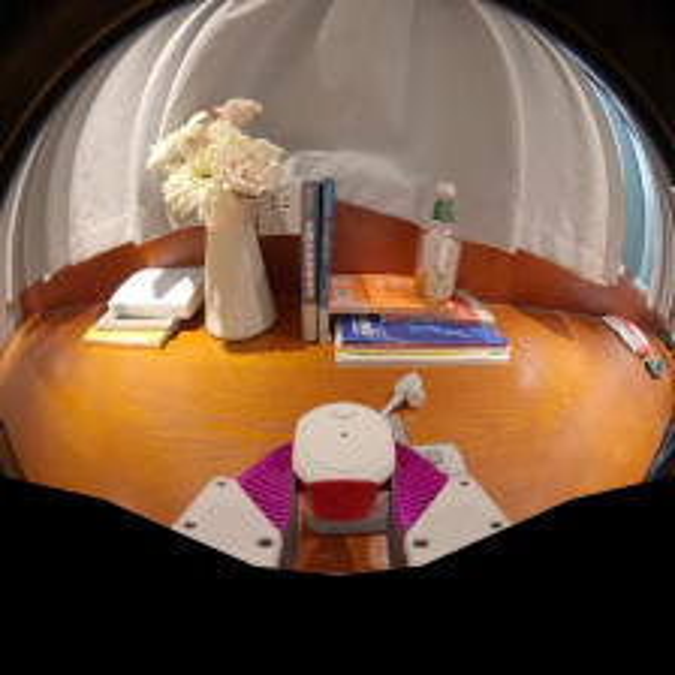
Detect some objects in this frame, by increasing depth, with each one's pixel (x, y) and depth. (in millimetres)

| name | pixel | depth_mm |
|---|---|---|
| flower bouquet | [209, 170] | 244 |
| white power plug | [408, 390] | 284 |
| blue book | [326, 227] | 313 |
| clear plastic bottle | [438, 251] | 361 |
| yellow book | [158, 339] | 375 |
| white vase | [239, 305] | 386 |
| gray book | [152, 323] | 393 |
| blue book | [366, 329] | 396 |
| white power outlet | [281, 209] | 416 |
| orange book | [393, 296] | 434 |

